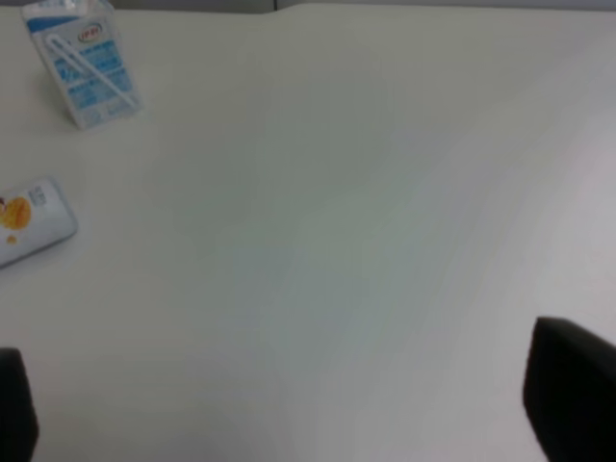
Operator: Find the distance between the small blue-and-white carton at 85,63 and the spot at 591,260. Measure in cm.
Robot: I'd say 41.5 cm.
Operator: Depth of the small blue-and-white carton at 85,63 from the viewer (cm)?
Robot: The depth is 47.2 cm.
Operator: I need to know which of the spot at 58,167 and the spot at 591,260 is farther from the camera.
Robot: The more distant is the spot at 58,167.
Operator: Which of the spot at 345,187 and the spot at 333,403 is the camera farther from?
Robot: The spot at 345,187.
